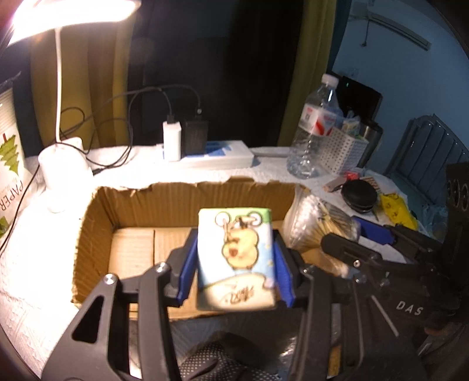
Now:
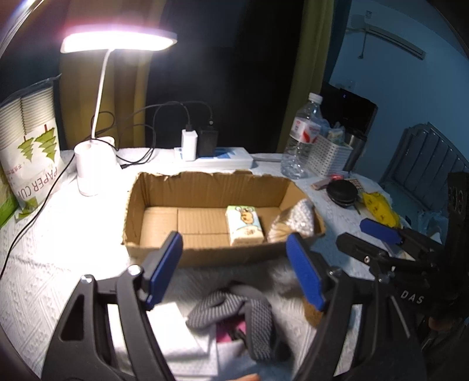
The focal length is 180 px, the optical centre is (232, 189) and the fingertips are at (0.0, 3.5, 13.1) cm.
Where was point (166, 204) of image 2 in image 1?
[139, 223]
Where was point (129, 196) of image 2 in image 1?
[81, 227]
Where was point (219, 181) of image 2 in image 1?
[206, 193]
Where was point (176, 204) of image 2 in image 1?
[152, 224]
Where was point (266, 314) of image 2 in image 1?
out of view
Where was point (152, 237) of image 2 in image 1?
[121, 272]
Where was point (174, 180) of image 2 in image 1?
[145, 194]
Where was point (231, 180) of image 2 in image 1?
[224, 191]
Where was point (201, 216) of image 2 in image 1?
[185, 238]
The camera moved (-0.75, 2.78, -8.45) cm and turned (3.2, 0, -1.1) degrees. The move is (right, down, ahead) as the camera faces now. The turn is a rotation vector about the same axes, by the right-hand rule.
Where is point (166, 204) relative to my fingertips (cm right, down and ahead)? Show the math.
In image 1: (139, 223)
Lens distortion: too large to triangulate
Estimated depth ≈ 28.3 cm
Right of the camera ≈ -11.0 cm
Down from the camera ≈ 2.5 cm
Offset = (right, down, depth) − fingertips = (-11.0, 2.5, 28.3) − (0.0, 3.5, 13.1) = (-11.0, -1.0, 15.2) cm
Would closing now pinch that exact spot? no
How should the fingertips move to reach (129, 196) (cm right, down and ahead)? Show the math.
In image 1: (81, 227)
Lens distortion: too large to triangulate
Estimated depth ≈ 19.9 cm
Right of the camera ≈ -13.0 cm
Down from the camera ≈ 0.9 cm
Offset = (right, down, depth) − fingertips = (-13.0, 0.9, 19.9) − (0.0, 3.5, 13.1) = (-13.0, -2.6, 6.8) cm
Would closing now pinch that exact spot? no
